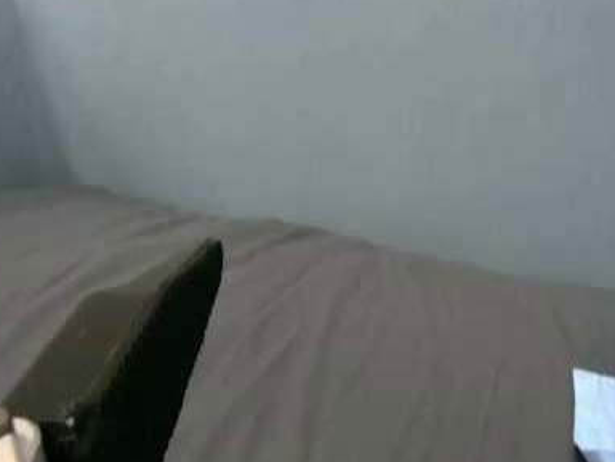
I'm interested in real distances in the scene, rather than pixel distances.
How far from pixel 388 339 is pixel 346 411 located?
9.0 cm

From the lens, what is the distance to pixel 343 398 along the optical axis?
46.7 centimetres

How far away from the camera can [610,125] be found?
47.1cm

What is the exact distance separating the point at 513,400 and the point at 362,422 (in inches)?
5.36

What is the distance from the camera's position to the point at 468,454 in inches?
15.95

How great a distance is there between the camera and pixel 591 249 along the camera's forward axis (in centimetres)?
51.8

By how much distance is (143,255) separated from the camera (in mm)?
698

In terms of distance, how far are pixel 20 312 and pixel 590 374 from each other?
608mm

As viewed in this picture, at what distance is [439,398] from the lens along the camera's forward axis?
0.454 m

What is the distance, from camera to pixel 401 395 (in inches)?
18.16

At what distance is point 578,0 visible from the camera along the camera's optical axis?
45.5 cm

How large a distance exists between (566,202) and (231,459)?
380 mm

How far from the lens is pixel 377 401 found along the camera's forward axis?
0.460 m

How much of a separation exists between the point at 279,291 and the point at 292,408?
0.509 ft

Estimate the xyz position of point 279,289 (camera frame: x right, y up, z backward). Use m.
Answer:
(-0.030, -0.051, -0.609)

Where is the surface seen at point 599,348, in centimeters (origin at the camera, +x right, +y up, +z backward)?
(28.9, -8.7, -47.5)

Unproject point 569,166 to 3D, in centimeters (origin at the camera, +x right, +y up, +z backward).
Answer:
(26.7, 5.0, -50.0)
